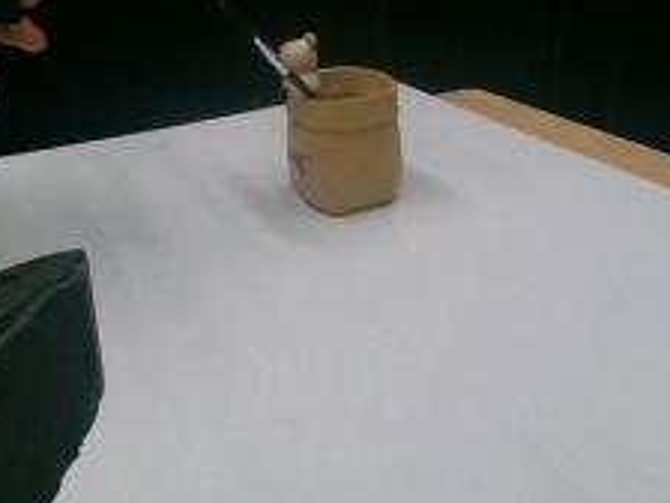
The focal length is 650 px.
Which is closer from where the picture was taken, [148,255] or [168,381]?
[168,381]

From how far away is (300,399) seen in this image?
0.276m

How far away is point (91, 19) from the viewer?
1023mm

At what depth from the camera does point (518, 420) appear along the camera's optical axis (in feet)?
0.847

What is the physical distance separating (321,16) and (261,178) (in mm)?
809

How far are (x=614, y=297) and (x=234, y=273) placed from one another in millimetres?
203

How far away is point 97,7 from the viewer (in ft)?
3.345

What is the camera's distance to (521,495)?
0.227 metres

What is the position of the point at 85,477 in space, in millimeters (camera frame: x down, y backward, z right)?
(83, -244, -91)

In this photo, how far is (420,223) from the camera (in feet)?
1.345

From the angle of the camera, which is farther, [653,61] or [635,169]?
[653,61]

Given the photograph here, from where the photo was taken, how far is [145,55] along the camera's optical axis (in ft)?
3.547

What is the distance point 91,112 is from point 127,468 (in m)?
0.954

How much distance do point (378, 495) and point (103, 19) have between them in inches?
39.28

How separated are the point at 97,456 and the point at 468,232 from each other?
0.794 feet

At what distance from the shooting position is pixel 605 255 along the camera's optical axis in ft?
1.202

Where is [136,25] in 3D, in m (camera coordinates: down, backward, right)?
(-0.369, -1.055, -0.324)

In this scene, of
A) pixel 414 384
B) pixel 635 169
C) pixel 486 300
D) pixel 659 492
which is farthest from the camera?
pixel 635 169

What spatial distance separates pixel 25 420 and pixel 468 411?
0.215 metres

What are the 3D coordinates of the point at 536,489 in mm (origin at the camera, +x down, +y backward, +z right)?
(84, -230, 71)

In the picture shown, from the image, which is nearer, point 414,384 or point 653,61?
point 414,384

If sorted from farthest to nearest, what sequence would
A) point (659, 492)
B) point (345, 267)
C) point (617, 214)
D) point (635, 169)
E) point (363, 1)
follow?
point (363, 1), point (635, 169), point (617, 214), point (345, 267), point (659, 492)

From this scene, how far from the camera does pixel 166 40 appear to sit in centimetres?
108.4
